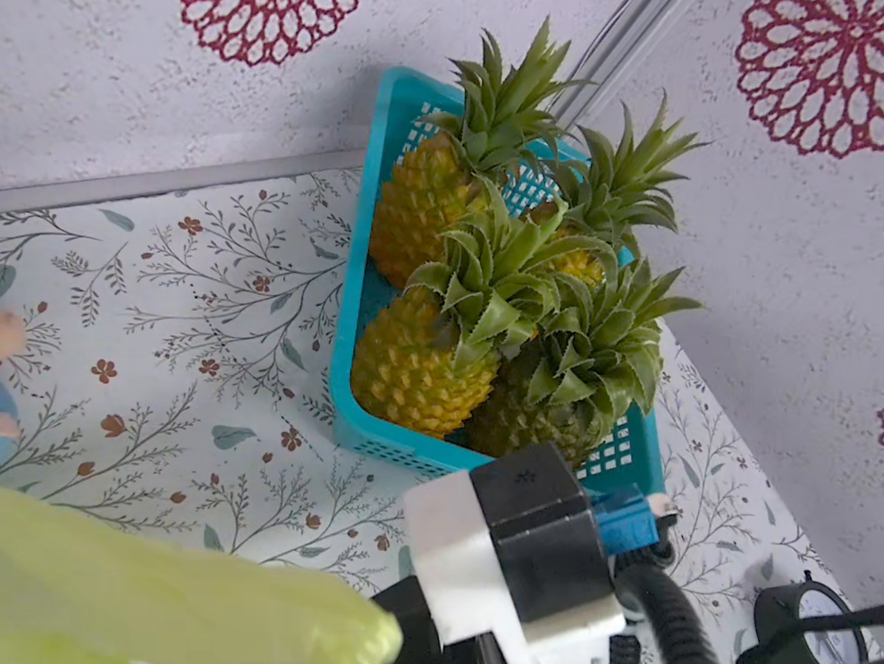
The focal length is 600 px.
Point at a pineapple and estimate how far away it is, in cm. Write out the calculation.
Pixel: (477, 299)
Opposite edges: (415, 271), (514, 352)
Apparent size = sqrt((514 - 415)**2 + (352 - 271)**2) = 128 px
Real size ~ 7.8 cm
Depth = focal length * real size / apparent size = 600 * 7.8 / 128 = 36.6 cm
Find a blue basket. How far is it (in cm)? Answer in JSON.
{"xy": [626, 460], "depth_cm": 46.2}
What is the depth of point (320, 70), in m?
0.537
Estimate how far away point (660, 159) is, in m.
0.431
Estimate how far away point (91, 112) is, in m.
0.451
